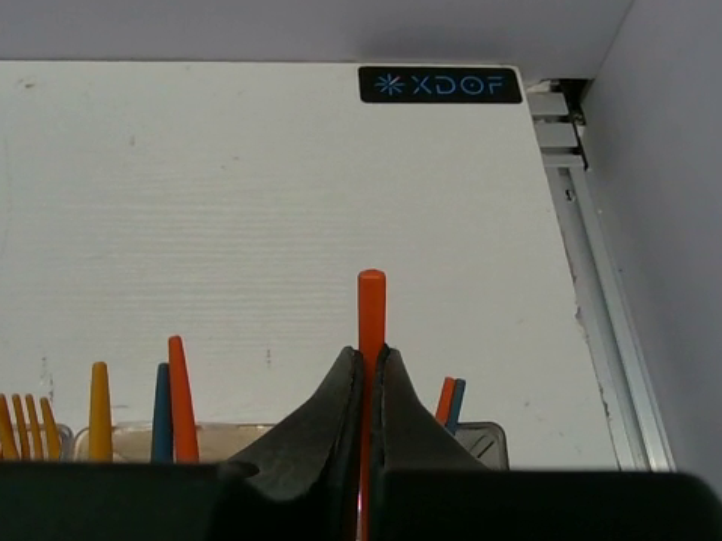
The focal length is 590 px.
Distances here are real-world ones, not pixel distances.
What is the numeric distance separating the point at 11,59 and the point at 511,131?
13.04 inches

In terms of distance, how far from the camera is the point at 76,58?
40.5 centimetres

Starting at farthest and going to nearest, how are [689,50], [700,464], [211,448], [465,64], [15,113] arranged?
[465,64], [15,113], [689,50], [700,464], [211,448]

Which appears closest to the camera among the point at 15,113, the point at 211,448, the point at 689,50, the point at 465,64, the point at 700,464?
the point at 211,448

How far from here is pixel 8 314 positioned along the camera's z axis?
312mm

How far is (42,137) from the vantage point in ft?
1.213

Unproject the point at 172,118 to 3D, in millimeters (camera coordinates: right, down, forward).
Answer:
(-117, -95, 381)

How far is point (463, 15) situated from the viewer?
389 mm

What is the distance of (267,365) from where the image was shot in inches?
11.94

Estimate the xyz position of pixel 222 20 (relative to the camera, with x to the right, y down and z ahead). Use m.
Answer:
(-0.087, -0.158, 0.386)

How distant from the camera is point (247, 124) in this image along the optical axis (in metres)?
0.381

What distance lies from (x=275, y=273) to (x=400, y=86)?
0.163m

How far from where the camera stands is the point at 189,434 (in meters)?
0.215

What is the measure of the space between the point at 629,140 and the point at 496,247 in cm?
12.3

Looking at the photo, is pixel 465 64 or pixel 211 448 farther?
pixel 465 64

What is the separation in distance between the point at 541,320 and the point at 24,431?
0.247 metres

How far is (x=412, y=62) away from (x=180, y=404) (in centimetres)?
29.7

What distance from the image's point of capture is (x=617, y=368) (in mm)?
327

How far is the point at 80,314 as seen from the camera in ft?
1.029

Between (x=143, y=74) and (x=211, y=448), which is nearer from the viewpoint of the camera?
(x=211, y=448)

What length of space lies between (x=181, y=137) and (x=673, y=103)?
293 millimetres

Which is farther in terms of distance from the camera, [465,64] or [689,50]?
[465,64]

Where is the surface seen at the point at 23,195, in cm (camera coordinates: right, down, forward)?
(-19.2, -4.3, 34.9)
